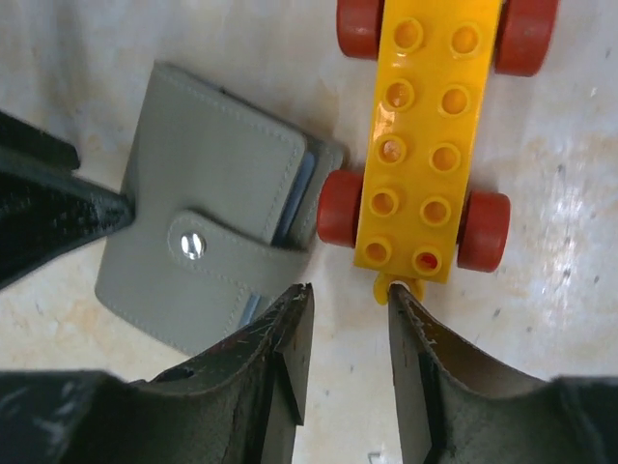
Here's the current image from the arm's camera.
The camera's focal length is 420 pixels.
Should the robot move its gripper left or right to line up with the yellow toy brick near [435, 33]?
right

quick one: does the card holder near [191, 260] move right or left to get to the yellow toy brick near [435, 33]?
right

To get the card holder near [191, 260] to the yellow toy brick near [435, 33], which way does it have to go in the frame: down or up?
up

